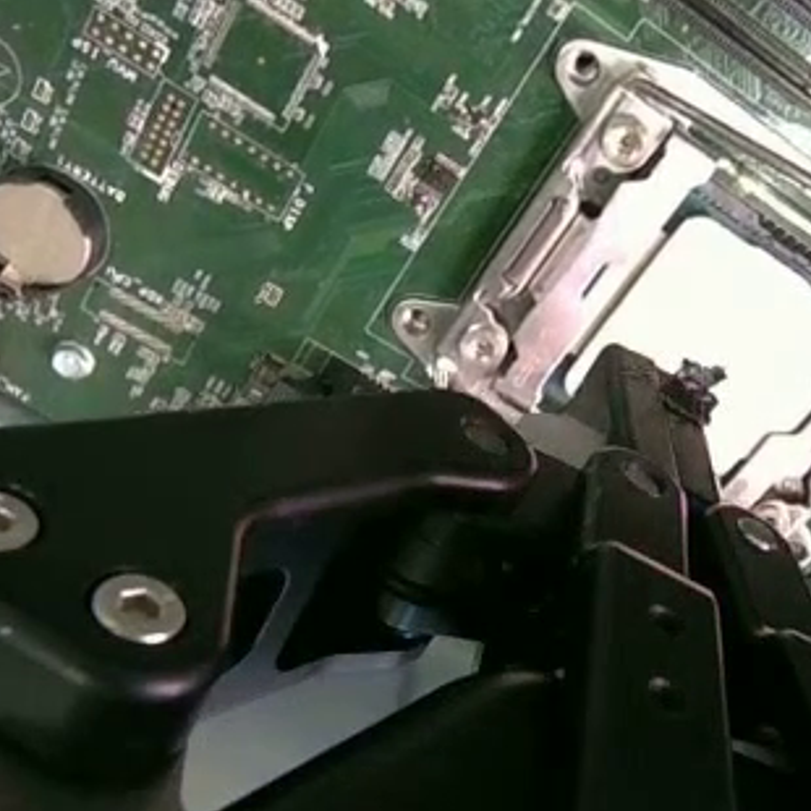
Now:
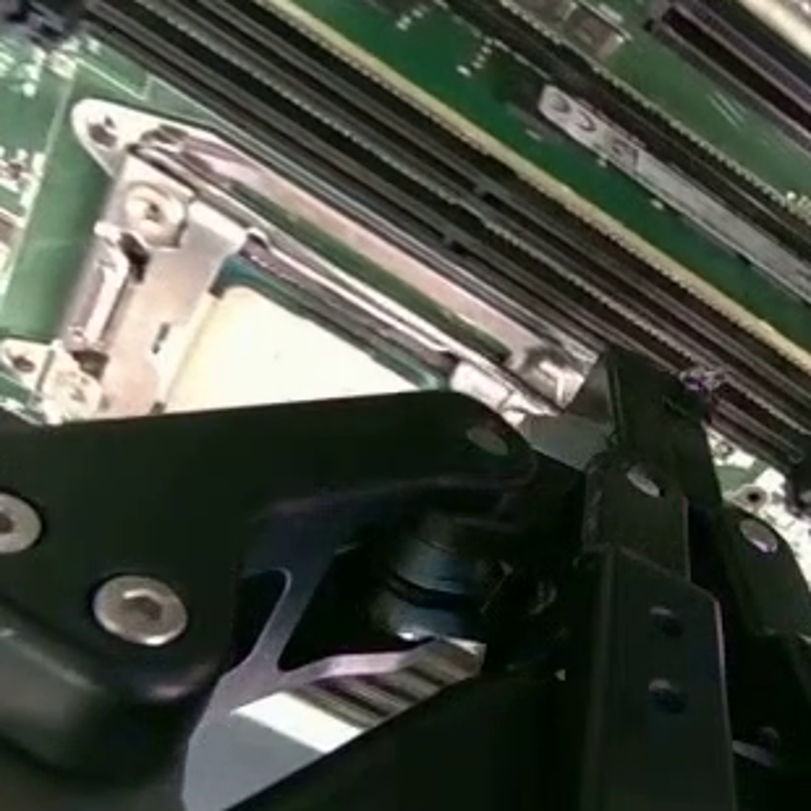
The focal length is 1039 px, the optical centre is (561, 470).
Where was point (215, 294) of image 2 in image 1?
[668, 229]
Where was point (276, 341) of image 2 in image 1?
[715, 276]
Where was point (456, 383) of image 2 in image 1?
out of view
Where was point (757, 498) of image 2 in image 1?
out of view
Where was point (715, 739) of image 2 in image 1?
on the gripper
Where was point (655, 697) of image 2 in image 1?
on the gripper
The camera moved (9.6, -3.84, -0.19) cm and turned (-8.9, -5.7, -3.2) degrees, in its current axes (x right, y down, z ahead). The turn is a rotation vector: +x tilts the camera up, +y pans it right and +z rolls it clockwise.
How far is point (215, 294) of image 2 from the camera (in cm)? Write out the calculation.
Same point in image 1: (668, 229)
Lens distortion: small
Without the rotation = (668, 229) rotated by (8.9, 5.7, 3.2) degrees = (801, 55)
Parallax in x = 801 - 215 = 586 px
Pixels from centre = 801 - 561 = 240 px
Depth = (focal length × move right - pixels from centre × move ahead) / parallax = (1039 × 9.6 - 240 × (-0.19)) / 586 = (9974.4 - (-45.6)) / 586 = 10020 / 586 = 17.1 cm
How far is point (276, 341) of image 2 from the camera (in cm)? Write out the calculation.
Same point in image 1: (715, 276)
Lens distortion: small
Without the rotation = (715, 276) rotated by (8.9, 5.7, 3.2) degrees = (848, 109)
Parallax in x = 848 - 276 = 572 px
Pixels from centre = 848 - 561 = 287 px
Depth = (focal length × move right - pixels from centre × move ahead) / parallax = (1039 × 9.6 - 287 × (-0.19)) / 572 = (9974.4 - (-54.53)) / 572 = 10028.93 / 572 = 17.5 cm
